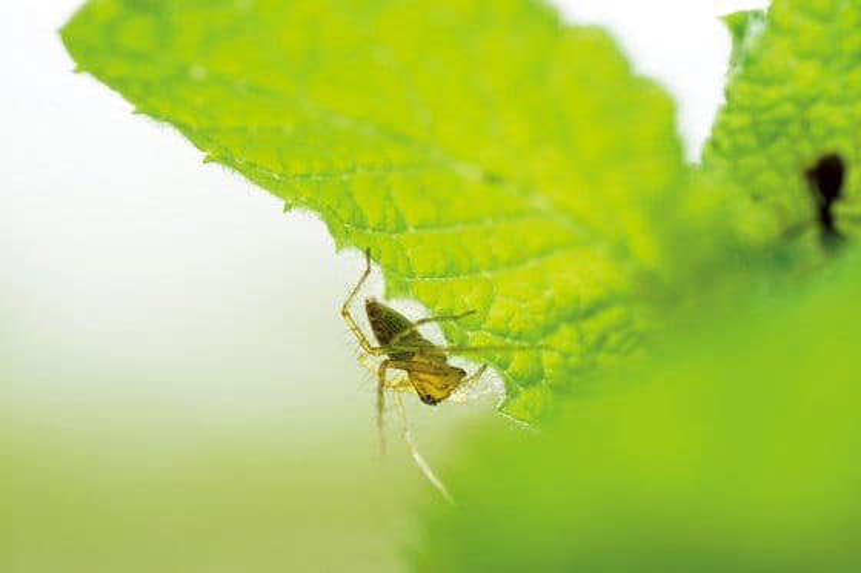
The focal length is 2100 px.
how far point (851, 5) from the spider at (406, 360)
Roughly is fine. Tell me briefly.
Answer: They're about 66 mm apart.
Checking: how far is the spider at (406, 360) from my camera right now? Roughly is fine. Tell me briefly.
Answer: Roughly 136 mm from the viewpoint.
Tell me how far it is between point (761, 149) and point (355, 71). Roughly is fine. Tell me briefly.
Answer: 14 mm
Looking at this photo, what's the depth of point (355, 71)? Roughly is fine. Tell me briefly.
Answer: About 73 mm from the camera.
Estimate the distance between the camera and point (761, 149). Roughly is fine. Tell me briefly.
Answer: Point (761, 149) sits about 74 mm away.
